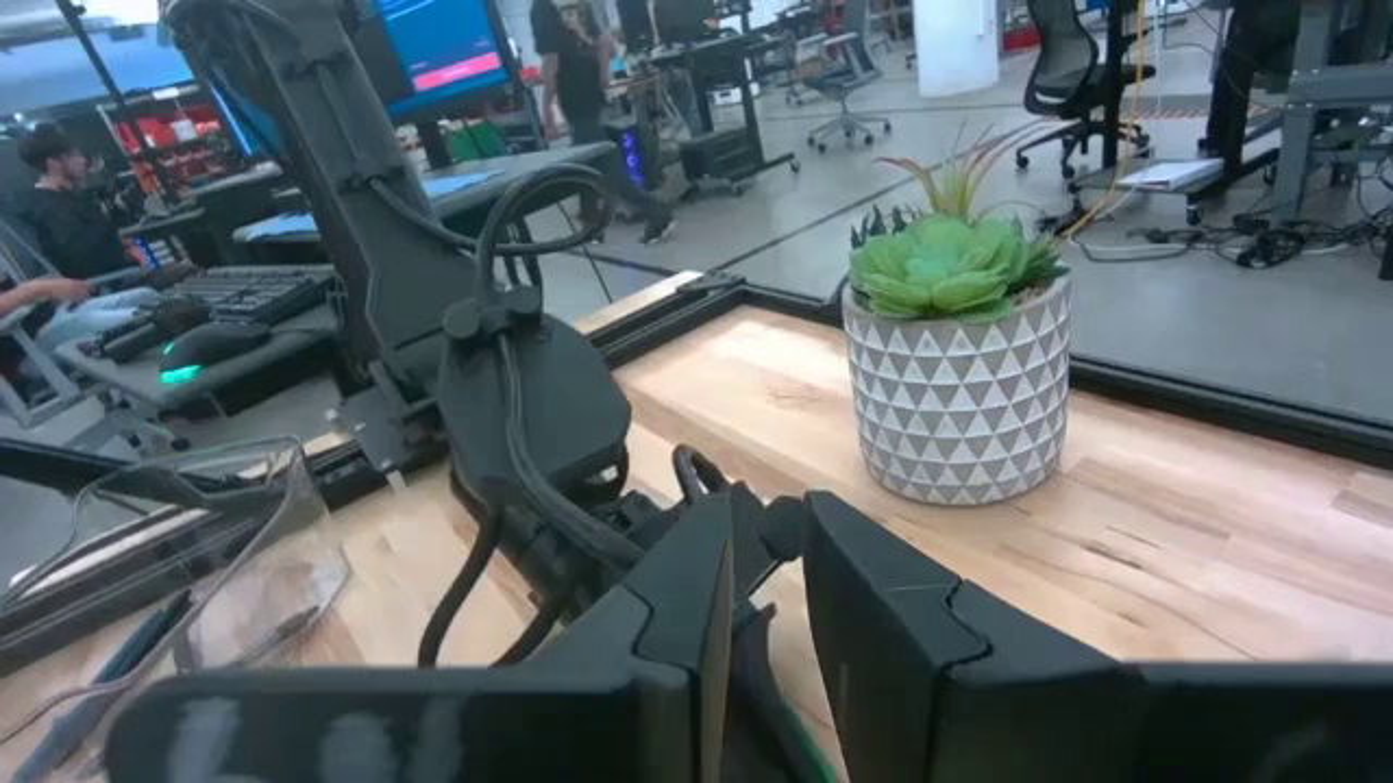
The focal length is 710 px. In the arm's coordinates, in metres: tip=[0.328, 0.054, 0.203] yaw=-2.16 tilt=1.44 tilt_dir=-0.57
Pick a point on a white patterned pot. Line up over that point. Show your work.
White patterned pot: at (960, 383)
Going straight down, the gripper lands: below the image
Offset right in the image ≈ 0.111 m
Offset up in the image ≈ 0.263 m
Image right, in the arm's axes = (cos(yaw), sin(yaw)) = (cos(-2.16), sin(-2.16)) = (-0.556, -0.831)
Image up, in the arm's axes = (-sin(yaw), cos(yaw)) = (0.831, -0.556)
Move = offset right · image right + offset up · image up = 0.111 · (-0.556, -0.831) + 0.263 · (0.831, -0.556) = (0.157, -0.238) m
Target = tip + move = (0.328, 0.054) + (0.157, -0.238) = (0.485, -0.184) m
Length of the move = √(0.157² + (-0.238)²) = 0.285 m
Lined up to begin with (within 0.02 m)? 0.285 ≥ 0.02, so no
